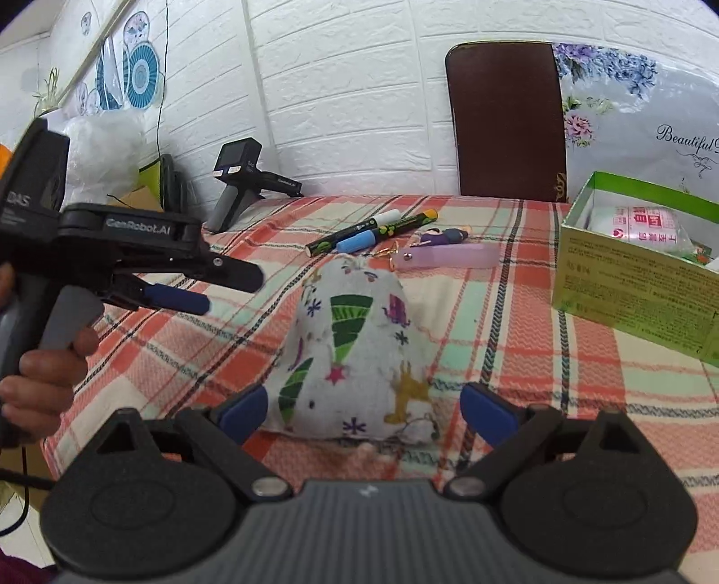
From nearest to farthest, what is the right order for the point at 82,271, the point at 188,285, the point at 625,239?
the point at 82,271 < the point at 625,239 < the point at 188,285

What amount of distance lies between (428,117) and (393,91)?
0.072m

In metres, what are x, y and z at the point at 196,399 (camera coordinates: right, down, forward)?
(-0.121, 0.063, 0.209)

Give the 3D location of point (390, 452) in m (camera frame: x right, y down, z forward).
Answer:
(0.011, 0.070, 0.156)

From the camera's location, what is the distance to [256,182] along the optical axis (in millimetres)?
552

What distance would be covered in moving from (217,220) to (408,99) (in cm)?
37.5

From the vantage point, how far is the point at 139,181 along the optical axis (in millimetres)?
674

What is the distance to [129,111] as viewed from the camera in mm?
567

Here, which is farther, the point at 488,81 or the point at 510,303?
the point at 488,81

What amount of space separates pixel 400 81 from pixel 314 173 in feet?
0.811

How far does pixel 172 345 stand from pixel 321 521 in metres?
0.279

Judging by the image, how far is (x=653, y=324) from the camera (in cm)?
16.8

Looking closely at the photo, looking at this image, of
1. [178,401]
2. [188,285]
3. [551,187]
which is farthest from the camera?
[551,187]

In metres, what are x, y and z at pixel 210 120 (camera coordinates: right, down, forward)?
(-0.367, -0.442, 0.622)

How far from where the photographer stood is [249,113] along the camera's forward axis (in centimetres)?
57.7

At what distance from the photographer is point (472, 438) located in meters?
0.153

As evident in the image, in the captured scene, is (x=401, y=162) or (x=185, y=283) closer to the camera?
(x=185, y=283)

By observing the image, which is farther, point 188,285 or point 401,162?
point 401,162

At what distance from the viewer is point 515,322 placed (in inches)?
8.65

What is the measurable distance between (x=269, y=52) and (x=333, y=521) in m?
0.709

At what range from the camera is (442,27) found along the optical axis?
361 mm

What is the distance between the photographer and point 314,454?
0.529 feet

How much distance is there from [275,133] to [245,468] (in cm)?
67.2
